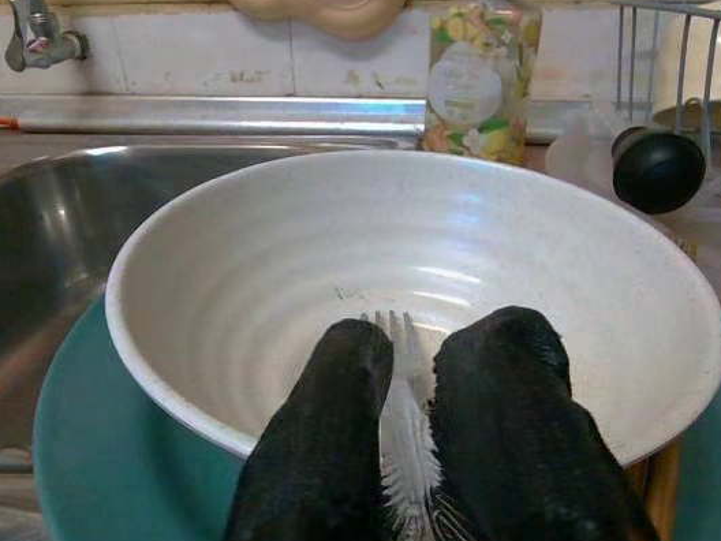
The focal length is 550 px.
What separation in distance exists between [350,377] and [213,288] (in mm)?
122

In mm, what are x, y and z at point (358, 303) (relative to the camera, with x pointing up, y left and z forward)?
(-14, 1, 222)

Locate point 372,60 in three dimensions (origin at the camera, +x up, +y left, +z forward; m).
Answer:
(0.200, -0.011, 0.529)

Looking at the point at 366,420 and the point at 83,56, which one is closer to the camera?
the point at 366,420

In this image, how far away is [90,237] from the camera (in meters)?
0.534

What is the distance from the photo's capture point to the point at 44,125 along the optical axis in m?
0.584

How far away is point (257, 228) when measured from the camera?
204mm

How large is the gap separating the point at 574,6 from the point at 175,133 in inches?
15.35

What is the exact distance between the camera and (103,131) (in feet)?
1.883

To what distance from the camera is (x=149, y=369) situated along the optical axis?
122 mm

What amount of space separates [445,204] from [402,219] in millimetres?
19

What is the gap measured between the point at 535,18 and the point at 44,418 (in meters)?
0.381

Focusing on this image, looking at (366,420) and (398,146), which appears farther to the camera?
(398,146)

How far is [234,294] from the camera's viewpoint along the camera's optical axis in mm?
197

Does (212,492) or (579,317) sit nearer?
(212,492)

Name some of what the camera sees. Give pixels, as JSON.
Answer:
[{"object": "fork", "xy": [404, 372]}]

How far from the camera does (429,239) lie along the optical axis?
0.751 feet

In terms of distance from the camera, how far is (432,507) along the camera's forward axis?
8.3cm
